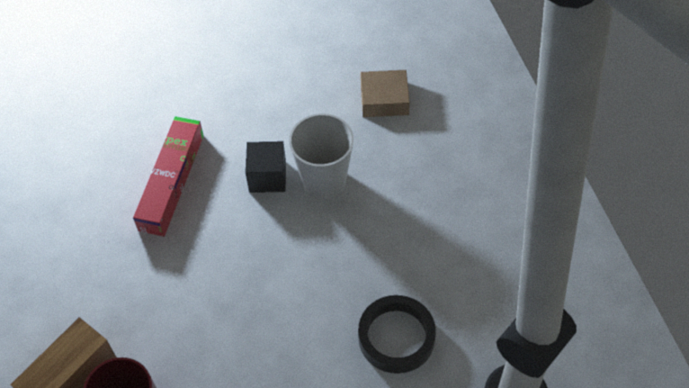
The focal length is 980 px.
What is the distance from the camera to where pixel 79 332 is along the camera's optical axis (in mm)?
1216

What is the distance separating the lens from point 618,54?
2.430 metres

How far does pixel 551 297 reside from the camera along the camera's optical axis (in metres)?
0.946

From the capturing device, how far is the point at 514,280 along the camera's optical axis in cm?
131.4

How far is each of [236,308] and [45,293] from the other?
261 mm

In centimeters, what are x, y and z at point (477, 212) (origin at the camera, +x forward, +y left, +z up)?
(137.2, -18.5, -2.6)

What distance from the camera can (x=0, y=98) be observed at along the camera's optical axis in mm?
1500

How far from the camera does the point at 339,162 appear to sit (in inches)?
51.16

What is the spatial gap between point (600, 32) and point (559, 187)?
169 mm

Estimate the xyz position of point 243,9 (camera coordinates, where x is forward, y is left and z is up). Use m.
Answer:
(1.587, 0.164, 0.298)

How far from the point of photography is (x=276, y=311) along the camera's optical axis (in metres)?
1.296

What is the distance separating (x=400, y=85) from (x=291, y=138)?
8.74 inches

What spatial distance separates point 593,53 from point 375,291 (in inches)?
26.83

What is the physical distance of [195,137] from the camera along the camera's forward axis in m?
1.415

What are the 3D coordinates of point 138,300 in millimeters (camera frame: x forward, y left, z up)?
(1309, 277, -142)

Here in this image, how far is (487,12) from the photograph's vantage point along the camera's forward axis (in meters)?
1.572
